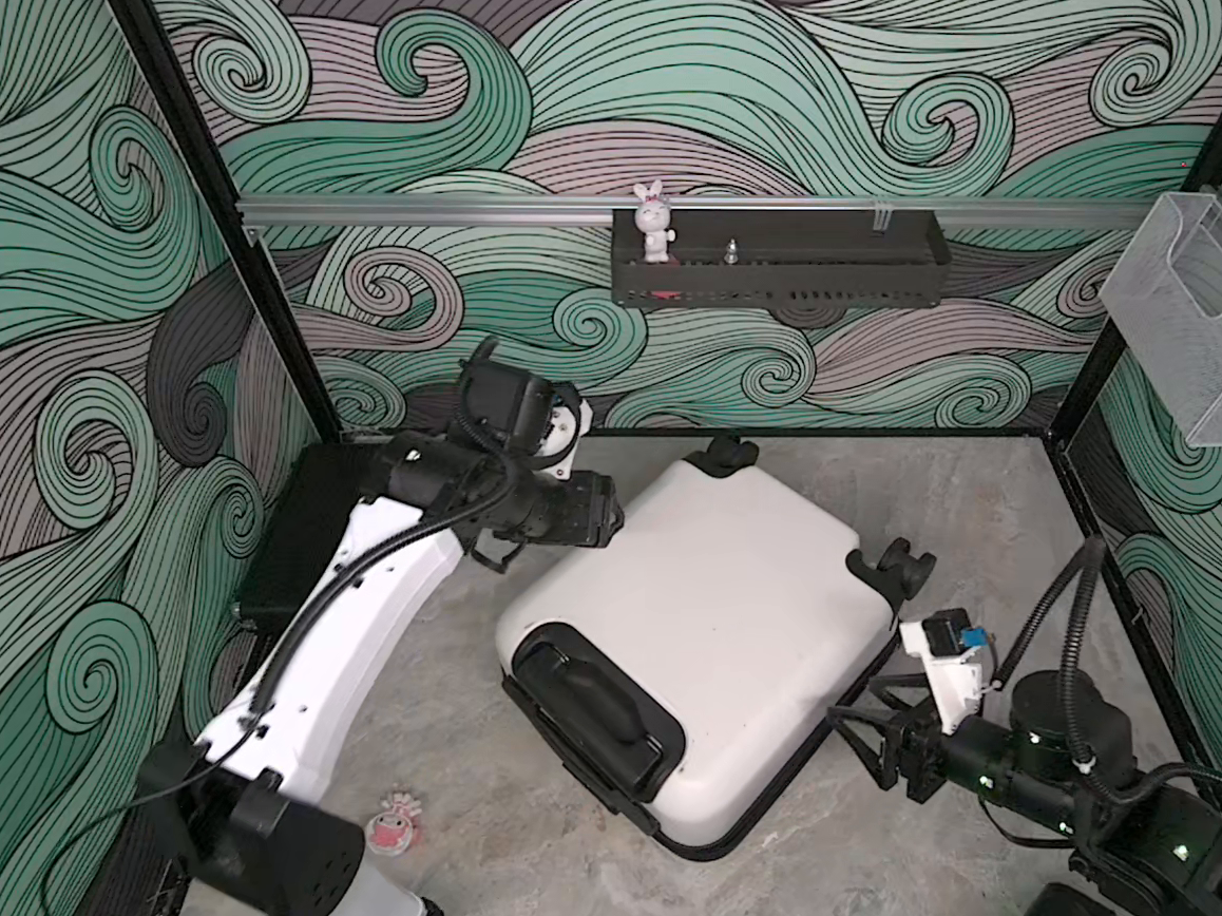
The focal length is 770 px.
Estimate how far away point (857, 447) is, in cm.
123.2
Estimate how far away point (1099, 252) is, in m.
1.034
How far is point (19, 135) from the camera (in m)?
0.671
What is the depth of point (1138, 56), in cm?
84.7
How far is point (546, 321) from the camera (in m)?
1.121
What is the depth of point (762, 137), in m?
0.918
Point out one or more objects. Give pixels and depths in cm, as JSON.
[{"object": "white pink bunny figurine", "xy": [652, 212], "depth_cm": 90.1}]
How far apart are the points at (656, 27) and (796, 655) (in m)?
0.681
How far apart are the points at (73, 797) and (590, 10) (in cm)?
94.6
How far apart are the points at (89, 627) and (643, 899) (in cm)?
62.0
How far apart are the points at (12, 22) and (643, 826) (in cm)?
90.5
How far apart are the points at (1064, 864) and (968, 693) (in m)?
0.369
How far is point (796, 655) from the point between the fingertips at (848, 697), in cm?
6.7
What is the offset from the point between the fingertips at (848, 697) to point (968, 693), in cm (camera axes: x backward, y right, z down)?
8.8, 7.3, -2.5
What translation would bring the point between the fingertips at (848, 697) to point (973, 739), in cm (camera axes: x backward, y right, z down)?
10.0, 7.2, 0.6
